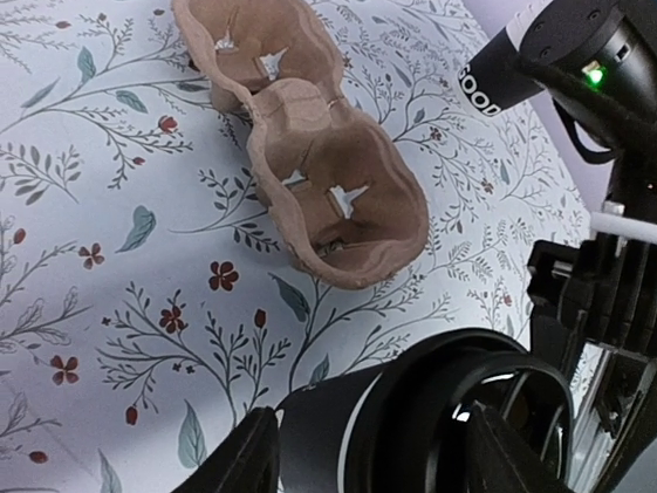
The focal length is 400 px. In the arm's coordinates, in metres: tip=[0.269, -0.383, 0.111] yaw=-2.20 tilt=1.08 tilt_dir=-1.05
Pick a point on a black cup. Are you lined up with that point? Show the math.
Black cup: at (373, 438)
Going straight down, the gripper lands at: (370, 426)
Error right in the image ≈ 0.001 m
Error up in the image ≈ -0.003 m
Image right, in the arm's axes = (cos(yaw), sin(yaw)) = (cos(-2.20), sin(-2.20)) = (-0.589, -0.808)
Image up, in the arm's axes = (-sin(yaw), cos(yaw)) = (0.808, -0.589)
Move = error right × image right + error up × image up = 0.001 × (-0.589, -0.808) + (-0.003) × (0.808, -0.589) = (-0.003, 0.001) m
Goal = tip + move = (0.269, -0.383) + (-0.003, 0.001) = (0.266, -0.382) m
Distance to move = √((-0.003)² + 0.001²) = 0.003 m
Lined up (within 0.02 m)? 0.003 < 0.02, so yes
